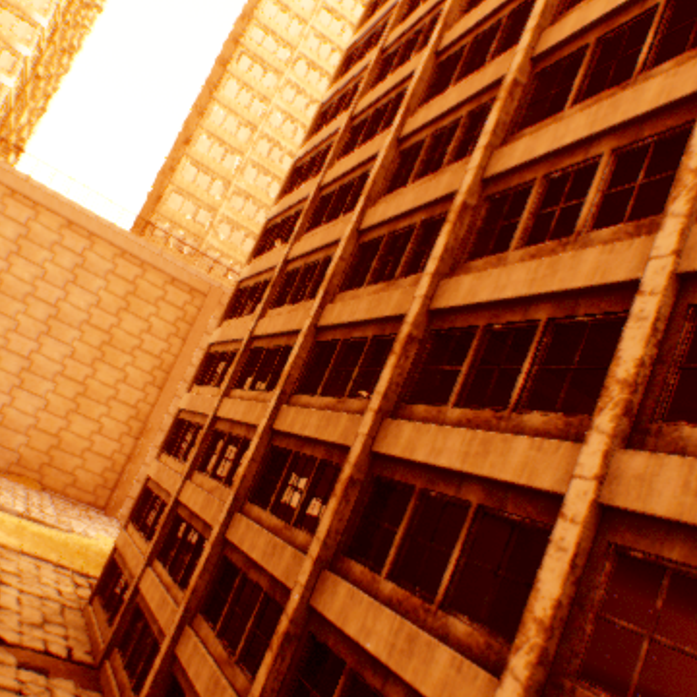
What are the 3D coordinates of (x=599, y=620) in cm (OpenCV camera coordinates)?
(836, 930, 2182)

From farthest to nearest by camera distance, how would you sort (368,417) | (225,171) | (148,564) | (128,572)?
(225,171), (128,572), (148,564), (368,417)

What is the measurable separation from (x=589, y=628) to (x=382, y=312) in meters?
8.26

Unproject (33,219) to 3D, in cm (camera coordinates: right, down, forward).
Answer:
(-2146, -871, 4019)

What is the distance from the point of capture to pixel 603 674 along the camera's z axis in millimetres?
17468

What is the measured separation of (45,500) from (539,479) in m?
36.5

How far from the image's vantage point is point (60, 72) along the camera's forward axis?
67.7 m

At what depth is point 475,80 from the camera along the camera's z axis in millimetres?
15857

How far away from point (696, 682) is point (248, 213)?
1870 inches

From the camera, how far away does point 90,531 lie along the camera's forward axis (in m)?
33.7

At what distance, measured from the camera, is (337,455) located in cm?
1292

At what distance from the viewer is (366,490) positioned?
37.9 ft

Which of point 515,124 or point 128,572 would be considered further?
point 128,572

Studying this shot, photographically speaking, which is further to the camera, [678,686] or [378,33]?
[378,33]

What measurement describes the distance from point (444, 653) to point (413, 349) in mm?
5822

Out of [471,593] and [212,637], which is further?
[471,593]

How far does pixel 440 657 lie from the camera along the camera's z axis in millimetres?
8104

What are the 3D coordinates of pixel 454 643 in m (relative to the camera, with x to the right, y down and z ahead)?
(1.35, 3.91, 8.21)

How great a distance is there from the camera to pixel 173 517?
64.2 ft

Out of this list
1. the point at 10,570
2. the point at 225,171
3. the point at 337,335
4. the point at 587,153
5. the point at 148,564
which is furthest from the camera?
the point at 225,171

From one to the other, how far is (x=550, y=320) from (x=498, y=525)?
10.7m

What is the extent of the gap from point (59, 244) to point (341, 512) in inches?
1454

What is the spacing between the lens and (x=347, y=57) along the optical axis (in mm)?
29119
